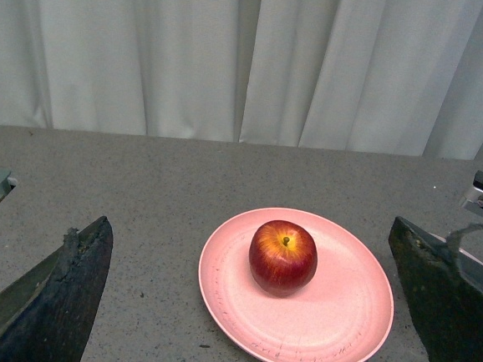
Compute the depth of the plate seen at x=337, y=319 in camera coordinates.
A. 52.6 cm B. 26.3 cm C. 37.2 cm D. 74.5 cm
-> C. 37.2 cm
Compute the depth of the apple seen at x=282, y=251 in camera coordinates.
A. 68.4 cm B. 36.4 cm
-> B. 36.4 cm
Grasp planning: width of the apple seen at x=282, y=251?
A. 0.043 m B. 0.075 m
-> B. 0.075 m
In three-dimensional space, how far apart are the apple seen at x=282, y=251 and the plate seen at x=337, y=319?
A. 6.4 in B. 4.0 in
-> B. 4.0 in
